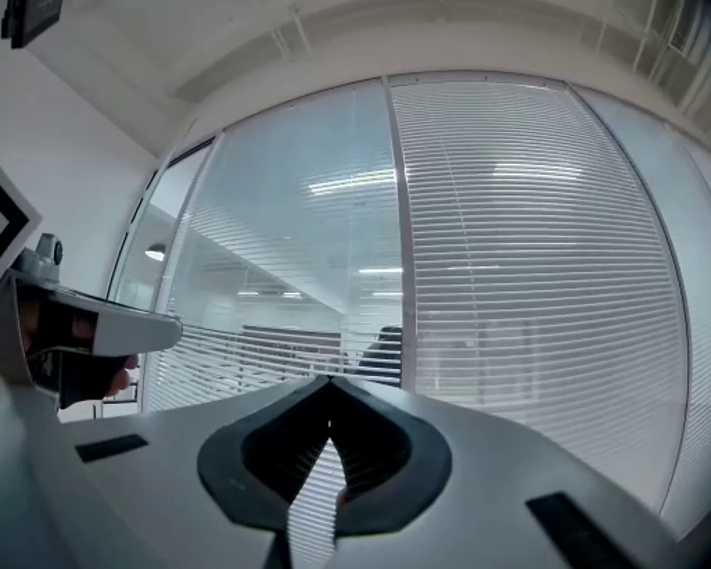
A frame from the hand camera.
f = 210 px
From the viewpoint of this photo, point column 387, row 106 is 73.5 cm away.
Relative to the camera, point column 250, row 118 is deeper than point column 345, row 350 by 44.5 cm.
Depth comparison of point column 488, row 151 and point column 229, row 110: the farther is point column 229, row 110.
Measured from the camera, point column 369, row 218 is 60.9 cm away.
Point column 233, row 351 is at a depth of 57.9 cm.
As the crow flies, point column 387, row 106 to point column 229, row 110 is 126.6 cm.
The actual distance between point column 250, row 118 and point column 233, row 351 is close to 133.1 cm.
